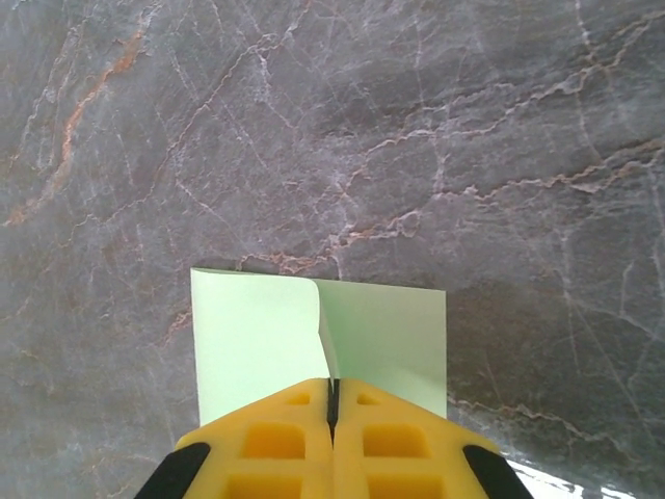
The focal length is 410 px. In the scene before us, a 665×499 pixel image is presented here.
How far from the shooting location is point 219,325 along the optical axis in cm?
14.1

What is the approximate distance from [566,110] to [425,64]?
32mm

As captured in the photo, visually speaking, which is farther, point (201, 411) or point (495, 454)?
point (201, 411)

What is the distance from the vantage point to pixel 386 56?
97mm

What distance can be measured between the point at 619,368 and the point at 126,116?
0.18 meters

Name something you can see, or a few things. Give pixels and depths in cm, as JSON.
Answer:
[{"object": "thin pale green paper sheet", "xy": [260, 333], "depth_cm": 13.1}, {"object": "grey table", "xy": [436, 135], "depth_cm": 9.3}]

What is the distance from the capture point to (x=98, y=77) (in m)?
0.17

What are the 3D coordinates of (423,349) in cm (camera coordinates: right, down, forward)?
(2.1, 2.6, 10.1)

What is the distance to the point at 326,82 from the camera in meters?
0.11

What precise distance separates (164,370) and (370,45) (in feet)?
0.47

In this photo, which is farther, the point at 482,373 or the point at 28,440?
the point at 28,440

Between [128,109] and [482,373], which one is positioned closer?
[482,373]

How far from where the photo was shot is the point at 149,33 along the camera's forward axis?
147 mm

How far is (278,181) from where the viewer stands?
0.394 feet

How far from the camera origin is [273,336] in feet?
0.42

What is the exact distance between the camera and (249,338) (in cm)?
13.4

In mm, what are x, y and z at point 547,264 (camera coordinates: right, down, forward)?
(43, 4, 83)
